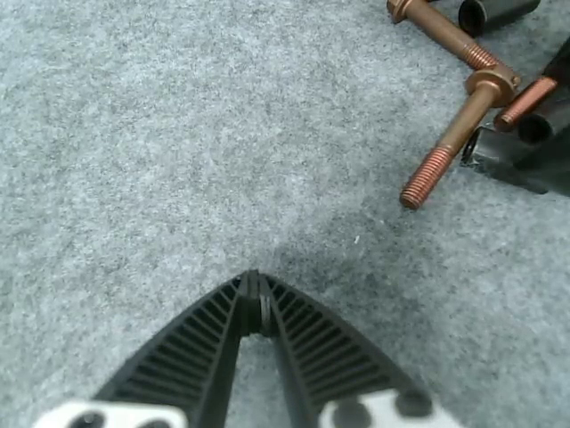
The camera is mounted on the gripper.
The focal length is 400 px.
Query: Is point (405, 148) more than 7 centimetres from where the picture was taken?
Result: yes
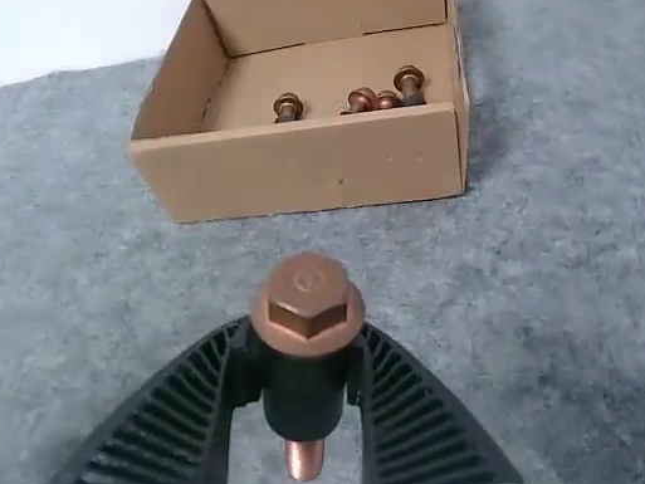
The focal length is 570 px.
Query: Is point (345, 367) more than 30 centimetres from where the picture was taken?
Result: no
